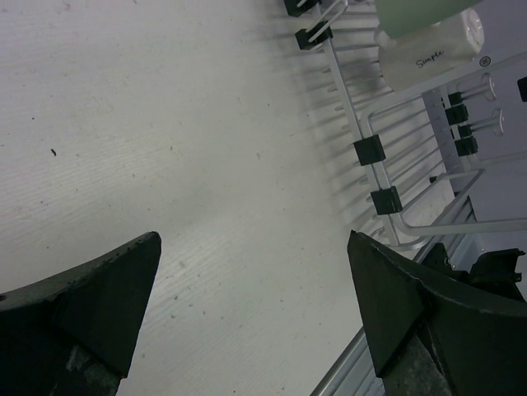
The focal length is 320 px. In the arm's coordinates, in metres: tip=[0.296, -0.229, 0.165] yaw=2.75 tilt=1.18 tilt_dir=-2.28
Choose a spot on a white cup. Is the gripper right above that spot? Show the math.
White cup: at (432, 51)
Where the gripper would land: (142, 263)
Offset right in the picture ~ 0.301 m
Offset up in the picture ~ 0.271 m
Picture right, in the arm's axes = (cos(yaw), sin(yaw)) = (cos(2.75), sin(2.75)) = (-0.924, 0.382)
Picture up, in the arm's axes = (-sin(yaw), cos(yaw)) = (-0.382, -0.924)
Move = offset right * picture right + offset up * picture up = 0.301 * (-0.924, 0.382) + 0.271 * (-0.382, -0.924) = (-0.382, -0.135) m
New position = tip + move = (0.296, -0.229) + (-0.382, -0.135) = (-0.086, -0.364) m
Length of the move = sqrt((-0.382)**2 + (-0.135)**2) = 0.405 m
Lined up (within 0.02 m)? 0.405 >= 0.02, so no
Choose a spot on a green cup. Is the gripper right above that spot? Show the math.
Green cup: at (416, 15)
Where the gripper would land: (142, 263)
Offset right in the picture ~ 0.202 m
Offset up in the picture ~ 0.249 m
Picture right, in the arm's axes = (cos(yaw), sin(yaw)) = (cos(2.75), sin(2.75)) = (-0.924, 0.382)
Picture up, in the arm's axes = (-sin(yaw), cos(yaw)) = (-0.382, -0.924)
Move = offset right * picture right + offset up * picture up = 0.202 * (-0.924, 0.382) + 0.249 * (-0.382, -0.924) = (-0.282, -0.153) m
New position = tip + move = (0.296, -0.229) + (-0.282, -0.153) = (0.014, -0.382) m
Length of the move = sqrt((-0.282)**2 + (-0.153)**2) = 0.321 m
Lined up (within 0.02 m)? 0.321 >= 0.02, so no
